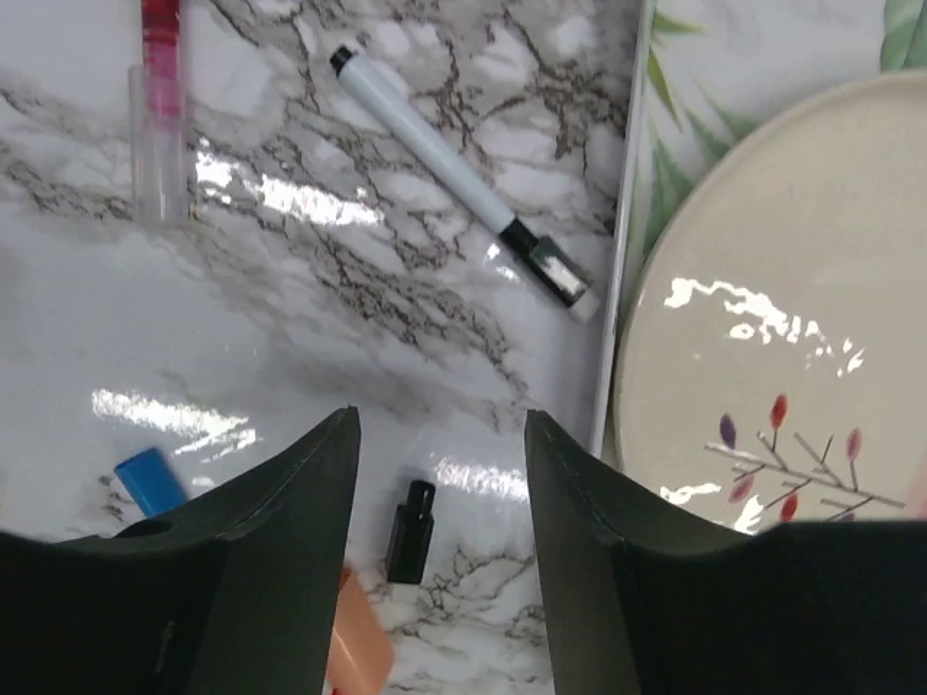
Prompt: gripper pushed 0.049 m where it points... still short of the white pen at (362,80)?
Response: yes

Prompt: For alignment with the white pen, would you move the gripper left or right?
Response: Confirmed: left.

